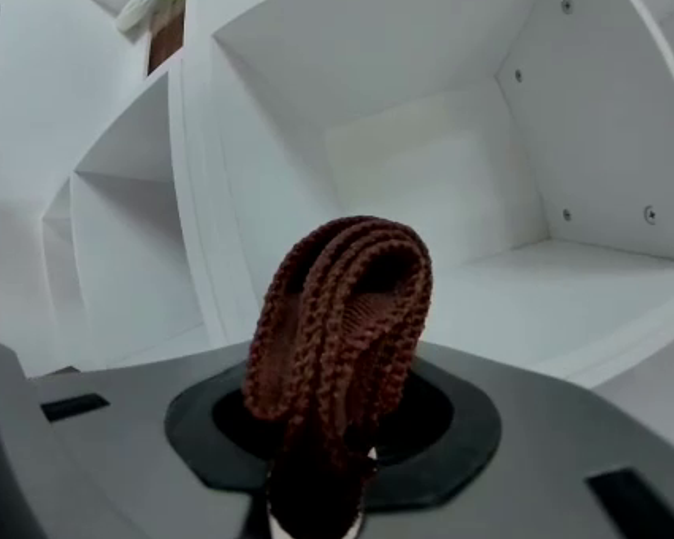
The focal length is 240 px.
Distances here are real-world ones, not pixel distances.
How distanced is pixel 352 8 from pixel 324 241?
0.191 meters

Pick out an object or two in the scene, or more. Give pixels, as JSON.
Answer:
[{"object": "folded red-brown knitted cloth", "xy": [343, 321]}]

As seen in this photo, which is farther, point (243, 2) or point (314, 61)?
point (314, 61)

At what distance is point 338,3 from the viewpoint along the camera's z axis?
0.109 m

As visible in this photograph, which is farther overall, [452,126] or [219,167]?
[452,126]

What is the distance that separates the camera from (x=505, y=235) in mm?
298

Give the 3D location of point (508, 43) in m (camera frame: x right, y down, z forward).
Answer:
(0.209, -0.253, 0.165)

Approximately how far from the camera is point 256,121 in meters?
0.164

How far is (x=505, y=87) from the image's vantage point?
0.237 metres

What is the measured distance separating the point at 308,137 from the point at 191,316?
1.148 ft

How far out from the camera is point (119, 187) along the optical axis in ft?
0.886

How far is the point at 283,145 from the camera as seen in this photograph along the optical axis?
0.666ft

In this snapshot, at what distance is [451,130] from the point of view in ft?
0.930

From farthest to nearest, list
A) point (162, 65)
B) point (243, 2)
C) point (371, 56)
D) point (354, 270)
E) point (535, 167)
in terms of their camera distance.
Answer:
point (535, 167) > point (371, 56) > point (162, 65) > point (243, 2) > point (354, 270)

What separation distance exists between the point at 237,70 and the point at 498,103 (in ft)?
1.146

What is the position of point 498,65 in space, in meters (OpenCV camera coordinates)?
(0.227, -0.265, 0.213)

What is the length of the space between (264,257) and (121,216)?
0.301 metres

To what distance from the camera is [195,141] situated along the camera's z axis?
13.1 cm
